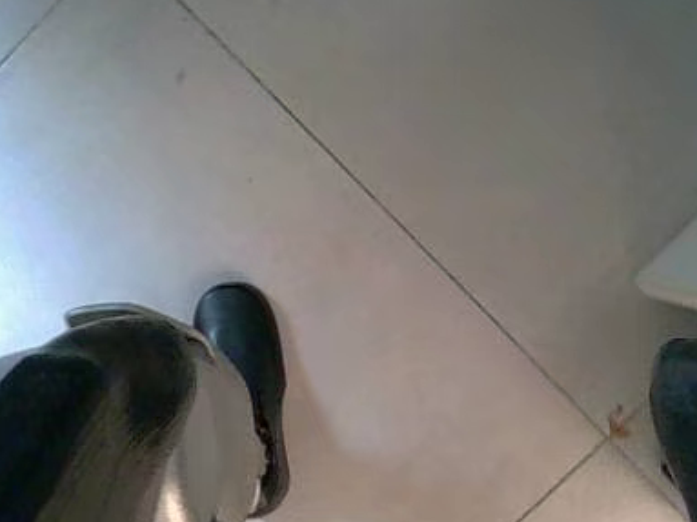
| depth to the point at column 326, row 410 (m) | 0.635 |
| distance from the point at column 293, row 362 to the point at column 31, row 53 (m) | 0.332 |
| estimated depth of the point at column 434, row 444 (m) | 0.639 |
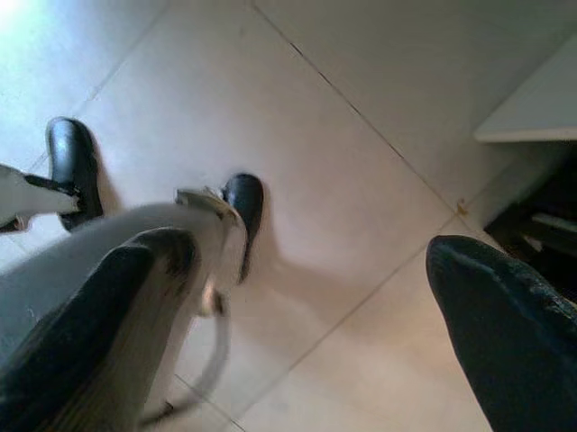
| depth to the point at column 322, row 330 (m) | 0.672 |
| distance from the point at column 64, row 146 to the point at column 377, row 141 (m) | 0.510 |
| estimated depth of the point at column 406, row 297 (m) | 0.656 |
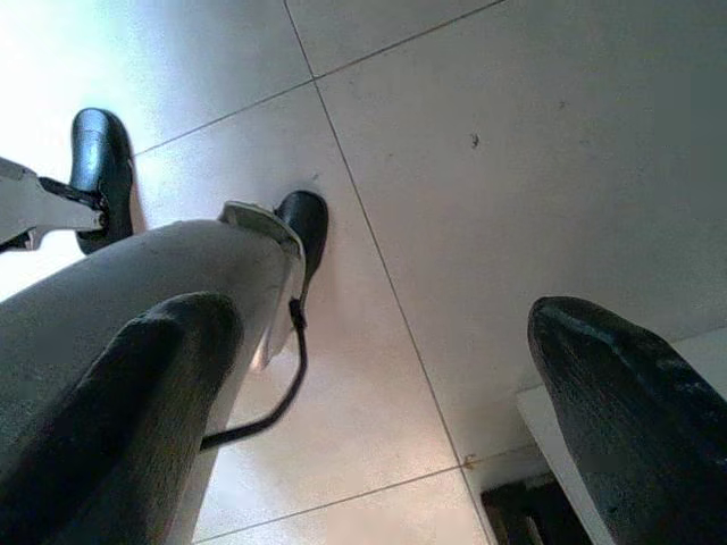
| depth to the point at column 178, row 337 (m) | 0.076 |
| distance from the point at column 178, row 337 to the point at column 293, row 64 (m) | 0.547 |
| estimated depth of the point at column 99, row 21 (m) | 0.555 |
